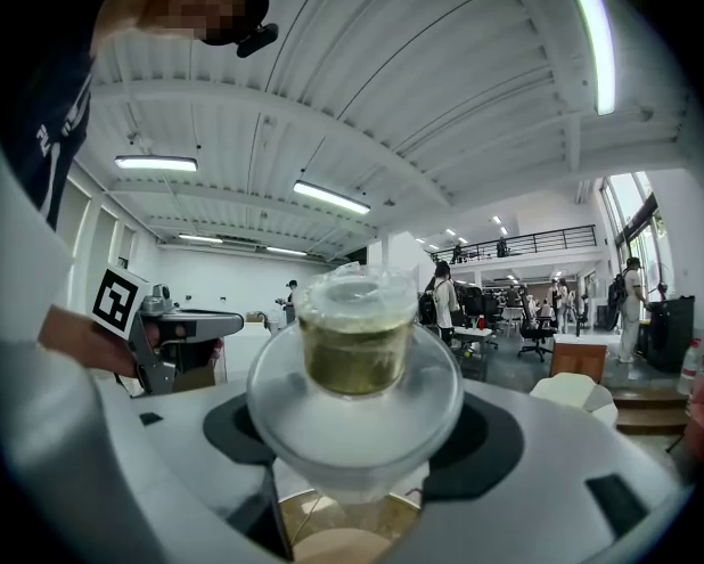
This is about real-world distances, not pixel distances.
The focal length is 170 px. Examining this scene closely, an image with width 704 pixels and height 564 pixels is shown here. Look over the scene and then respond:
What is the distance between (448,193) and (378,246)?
2446 mm

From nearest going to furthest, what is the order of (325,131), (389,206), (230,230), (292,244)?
1. (325,131)
2. (389,206)
3. (230,230)
4. (292,244)

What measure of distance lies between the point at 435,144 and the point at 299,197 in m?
2.278

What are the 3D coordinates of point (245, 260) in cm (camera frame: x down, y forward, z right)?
(-68.1, 483.7, -329.8)

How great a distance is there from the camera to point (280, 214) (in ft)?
11.220

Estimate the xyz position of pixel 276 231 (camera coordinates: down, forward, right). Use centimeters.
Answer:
(-136.3, 436.5, -205.3)

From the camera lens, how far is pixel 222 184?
2210 mm

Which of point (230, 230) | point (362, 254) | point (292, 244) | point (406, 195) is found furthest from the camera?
point (362, 254)

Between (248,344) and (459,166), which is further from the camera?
(248,344)

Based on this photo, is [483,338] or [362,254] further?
[362,254]

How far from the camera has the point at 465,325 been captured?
2329 mm

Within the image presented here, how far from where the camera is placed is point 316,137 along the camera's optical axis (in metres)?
1.568

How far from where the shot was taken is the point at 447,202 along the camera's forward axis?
2380mm

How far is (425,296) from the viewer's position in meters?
1.980

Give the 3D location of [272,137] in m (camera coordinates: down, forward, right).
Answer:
(-1.623, 1.505, -0.892)

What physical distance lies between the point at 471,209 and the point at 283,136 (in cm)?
278.6

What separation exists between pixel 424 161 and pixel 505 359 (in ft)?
10.358

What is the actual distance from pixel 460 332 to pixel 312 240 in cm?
443.4

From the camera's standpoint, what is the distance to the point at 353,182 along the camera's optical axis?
240.5cm

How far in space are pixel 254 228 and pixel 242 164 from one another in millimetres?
2428

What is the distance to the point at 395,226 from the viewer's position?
11.484 feet

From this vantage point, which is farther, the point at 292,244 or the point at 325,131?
the point at 292,244

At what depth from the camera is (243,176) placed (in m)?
2.108
